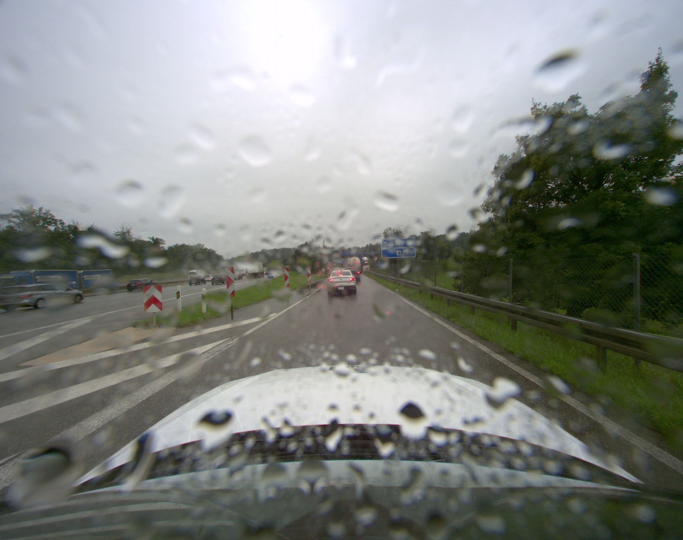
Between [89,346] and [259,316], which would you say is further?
[259,316]

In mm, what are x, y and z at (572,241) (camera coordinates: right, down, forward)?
(6946, -803, 7837)

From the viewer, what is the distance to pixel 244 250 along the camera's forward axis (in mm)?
8617

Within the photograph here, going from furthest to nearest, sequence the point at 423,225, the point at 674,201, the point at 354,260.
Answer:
1. the point at 354,260
2. the point at 423,225
3. the point at 674,201

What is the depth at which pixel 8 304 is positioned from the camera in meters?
15.1

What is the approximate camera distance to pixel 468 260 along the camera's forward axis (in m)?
9.67

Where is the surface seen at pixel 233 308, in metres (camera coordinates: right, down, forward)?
(-4.84, 1.66, 10.92)

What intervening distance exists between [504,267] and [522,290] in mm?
849

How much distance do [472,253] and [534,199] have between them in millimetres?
3381

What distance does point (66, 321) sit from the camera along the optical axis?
29.5 ft

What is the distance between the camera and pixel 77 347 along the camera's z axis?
5.48 meters

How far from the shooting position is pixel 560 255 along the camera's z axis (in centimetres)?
723

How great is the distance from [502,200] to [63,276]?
62435 mm

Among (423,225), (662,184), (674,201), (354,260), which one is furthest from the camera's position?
(354,260)

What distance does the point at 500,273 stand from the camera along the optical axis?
8.26 meters

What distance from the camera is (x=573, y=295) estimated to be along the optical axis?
6624 mm

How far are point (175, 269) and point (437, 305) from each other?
8.67m

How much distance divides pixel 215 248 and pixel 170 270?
1.44m

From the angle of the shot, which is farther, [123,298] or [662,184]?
[662,184]

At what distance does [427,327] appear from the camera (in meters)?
6.45

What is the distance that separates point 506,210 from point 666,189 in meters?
3.64

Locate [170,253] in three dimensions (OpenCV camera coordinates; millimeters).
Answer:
(-5143, -438, 7465)
